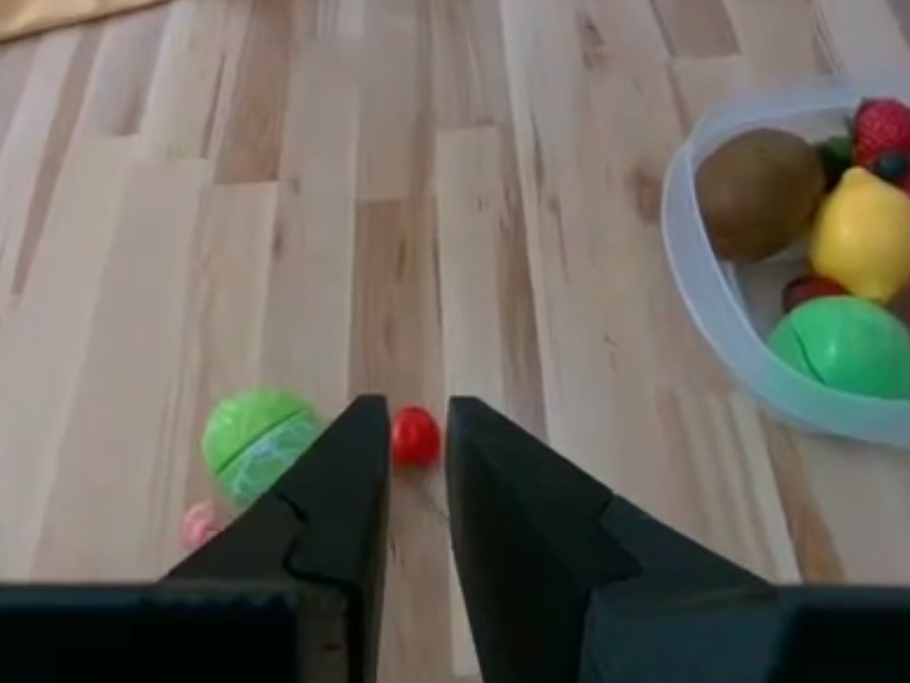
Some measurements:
Input: In a selfie-style mirrored version of this photo, is the kiwi on the right side?
Output: No.
Input: Which side of the kiwi is its near side to the gripper, left or right, as the camera sees it?
Output: Left.
